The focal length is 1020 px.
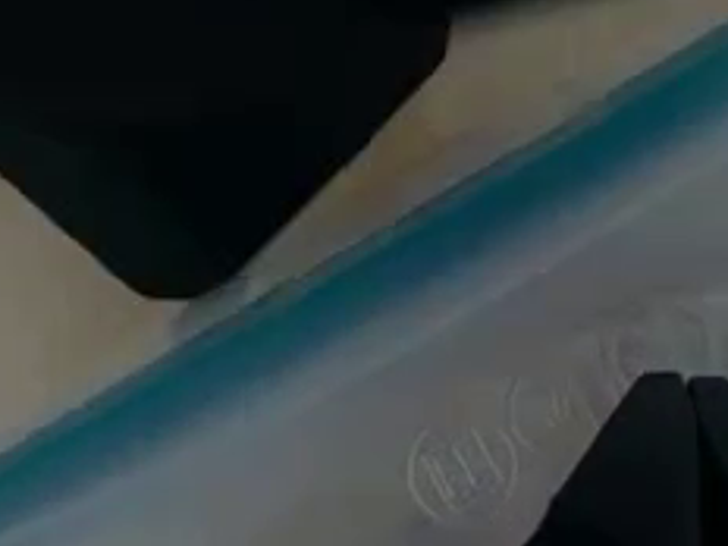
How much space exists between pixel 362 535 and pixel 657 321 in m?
0.059

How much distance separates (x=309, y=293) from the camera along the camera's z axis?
0.576 ft

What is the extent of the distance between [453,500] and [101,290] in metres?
0.073

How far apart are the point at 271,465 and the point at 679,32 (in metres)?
0.099

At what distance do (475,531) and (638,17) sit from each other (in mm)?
89

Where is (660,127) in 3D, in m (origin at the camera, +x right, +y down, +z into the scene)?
(0.049, -0.024, 0.162)

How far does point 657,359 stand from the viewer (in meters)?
0.155

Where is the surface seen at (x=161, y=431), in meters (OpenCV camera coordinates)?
(-0.033, 0.027, 0.185)

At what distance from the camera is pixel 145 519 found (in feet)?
0.606

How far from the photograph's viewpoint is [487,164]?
174mm

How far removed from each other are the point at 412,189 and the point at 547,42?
3.4 cm

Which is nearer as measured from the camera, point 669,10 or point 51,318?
point 669,10

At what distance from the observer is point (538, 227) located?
0.167 m

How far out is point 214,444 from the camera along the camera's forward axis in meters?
0.181

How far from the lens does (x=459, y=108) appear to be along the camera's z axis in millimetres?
175

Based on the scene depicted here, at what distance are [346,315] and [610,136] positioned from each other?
5.3 cm

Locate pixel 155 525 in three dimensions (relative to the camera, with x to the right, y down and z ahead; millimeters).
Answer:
(-33, 42, 184)

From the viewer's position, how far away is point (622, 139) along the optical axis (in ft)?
0.535

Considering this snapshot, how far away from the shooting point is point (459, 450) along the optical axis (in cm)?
16.6
